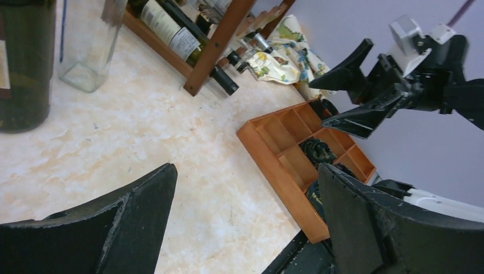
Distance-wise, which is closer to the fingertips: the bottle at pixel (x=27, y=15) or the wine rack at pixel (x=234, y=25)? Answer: The closer one is the bottle.
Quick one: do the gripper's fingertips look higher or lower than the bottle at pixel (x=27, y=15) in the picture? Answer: The gripper's fingertips are lower in the picture.
